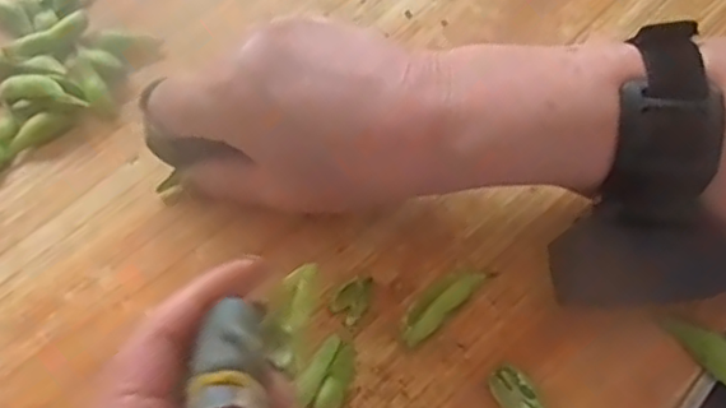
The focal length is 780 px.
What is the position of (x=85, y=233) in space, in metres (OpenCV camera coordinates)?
(-0.121, 0.013, 0.339)

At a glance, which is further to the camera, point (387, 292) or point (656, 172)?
point (387, 292)

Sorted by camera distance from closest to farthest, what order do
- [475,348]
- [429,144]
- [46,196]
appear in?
1. [429,144]
2. [475,348]
3. [46,196]

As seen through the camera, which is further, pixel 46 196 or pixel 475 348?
pixel 46 196

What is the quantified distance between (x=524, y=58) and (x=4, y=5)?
258 millimetres

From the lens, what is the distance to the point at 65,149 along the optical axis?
0.357m

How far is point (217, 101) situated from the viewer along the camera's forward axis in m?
0.287

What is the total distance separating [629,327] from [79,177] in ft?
0.812

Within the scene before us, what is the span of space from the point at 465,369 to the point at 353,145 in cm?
10.2

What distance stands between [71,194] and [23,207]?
21 mm

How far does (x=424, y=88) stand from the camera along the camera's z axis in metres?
0.288

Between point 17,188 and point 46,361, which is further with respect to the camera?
point 17,188

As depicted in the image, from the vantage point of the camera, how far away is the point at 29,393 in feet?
1.018

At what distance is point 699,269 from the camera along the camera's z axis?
302 mm

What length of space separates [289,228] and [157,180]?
66 mm

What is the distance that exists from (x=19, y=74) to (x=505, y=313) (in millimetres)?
246

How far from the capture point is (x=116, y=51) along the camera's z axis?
0.373m

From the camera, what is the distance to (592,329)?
319mm

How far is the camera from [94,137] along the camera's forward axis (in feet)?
1.178

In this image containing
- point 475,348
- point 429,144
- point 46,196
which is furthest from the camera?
point 46,196

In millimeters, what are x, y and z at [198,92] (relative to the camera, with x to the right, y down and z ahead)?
(-62, -42, 290)

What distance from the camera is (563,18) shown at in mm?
382

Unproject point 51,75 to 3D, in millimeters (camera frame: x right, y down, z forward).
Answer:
(-143, -59, 358)
